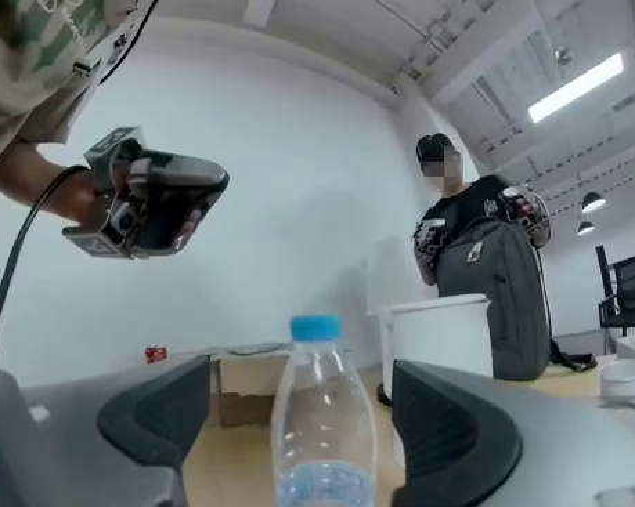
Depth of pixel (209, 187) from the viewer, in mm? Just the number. 200
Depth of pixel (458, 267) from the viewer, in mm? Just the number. 566
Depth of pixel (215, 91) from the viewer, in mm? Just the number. 807
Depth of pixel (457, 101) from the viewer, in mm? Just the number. 1862
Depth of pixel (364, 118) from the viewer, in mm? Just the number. 1313
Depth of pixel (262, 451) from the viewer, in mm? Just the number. 236
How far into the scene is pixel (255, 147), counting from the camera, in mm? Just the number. 810
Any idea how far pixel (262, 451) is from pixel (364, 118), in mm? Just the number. 1697
